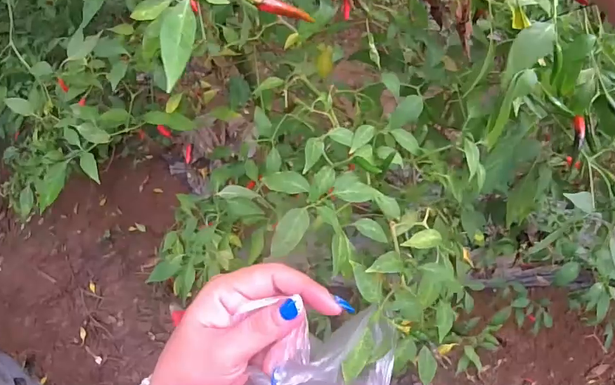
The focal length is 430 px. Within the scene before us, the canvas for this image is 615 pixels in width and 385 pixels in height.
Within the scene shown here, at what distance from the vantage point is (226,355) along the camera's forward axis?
0.221m

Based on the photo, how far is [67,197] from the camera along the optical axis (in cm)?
191.7

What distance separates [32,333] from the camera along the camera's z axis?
1.579 m

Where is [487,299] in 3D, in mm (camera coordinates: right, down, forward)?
(329, 193, 723)

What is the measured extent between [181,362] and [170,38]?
0.608ft

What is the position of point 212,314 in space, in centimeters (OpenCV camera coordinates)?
(-5.4, 6.8, 23.2)

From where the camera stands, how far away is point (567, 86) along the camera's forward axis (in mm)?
274

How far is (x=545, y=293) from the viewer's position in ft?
4.116

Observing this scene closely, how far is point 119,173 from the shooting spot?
5.977 feet

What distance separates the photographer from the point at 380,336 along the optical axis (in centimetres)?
32.5

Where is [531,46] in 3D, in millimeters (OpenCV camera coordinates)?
(125, -85, 211)

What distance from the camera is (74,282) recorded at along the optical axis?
68.55 inches

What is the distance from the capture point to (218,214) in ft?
1.648
